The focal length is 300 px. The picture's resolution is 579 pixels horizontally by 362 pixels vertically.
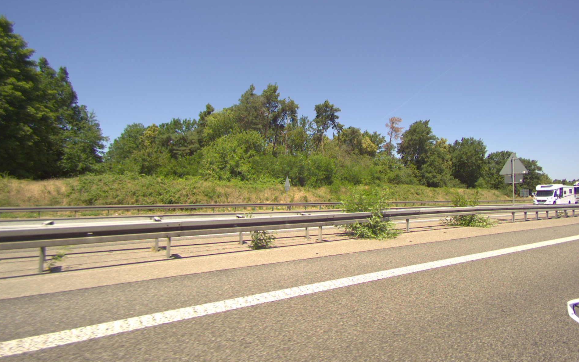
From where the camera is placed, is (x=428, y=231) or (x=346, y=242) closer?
(x=346, y=242)

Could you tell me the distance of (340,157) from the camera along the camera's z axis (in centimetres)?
5857

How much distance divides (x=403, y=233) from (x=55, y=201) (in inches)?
991

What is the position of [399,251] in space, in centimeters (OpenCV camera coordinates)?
(243, 149, 660)

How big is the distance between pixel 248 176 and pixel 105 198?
50.5ft

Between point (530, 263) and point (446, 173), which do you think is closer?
point (530, 263)

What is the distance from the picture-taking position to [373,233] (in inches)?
343

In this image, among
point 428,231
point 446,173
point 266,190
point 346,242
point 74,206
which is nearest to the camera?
point 346,242

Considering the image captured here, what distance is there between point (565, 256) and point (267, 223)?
6.57 m

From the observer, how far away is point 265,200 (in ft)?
95.7

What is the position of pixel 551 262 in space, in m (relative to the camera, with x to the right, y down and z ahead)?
(5.20, 1.55, 5.91)

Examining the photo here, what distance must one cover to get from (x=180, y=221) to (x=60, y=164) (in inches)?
1497

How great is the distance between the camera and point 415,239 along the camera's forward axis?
798 cm

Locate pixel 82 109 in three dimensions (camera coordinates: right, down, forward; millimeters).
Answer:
(-27942, -9227, 40640)

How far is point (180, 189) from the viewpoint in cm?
2741

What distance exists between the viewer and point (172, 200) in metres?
26.4

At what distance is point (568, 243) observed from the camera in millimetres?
7987

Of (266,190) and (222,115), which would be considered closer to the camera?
(266,190)

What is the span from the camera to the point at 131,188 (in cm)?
2565

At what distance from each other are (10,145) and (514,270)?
3660 centimetres

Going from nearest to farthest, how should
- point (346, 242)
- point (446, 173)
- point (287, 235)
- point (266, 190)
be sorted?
point (346, 242) < point (287, 235) < point (266, 190) < point (446, 173)

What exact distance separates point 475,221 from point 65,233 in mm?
13464

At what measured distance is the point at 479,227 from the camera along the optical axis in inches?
409
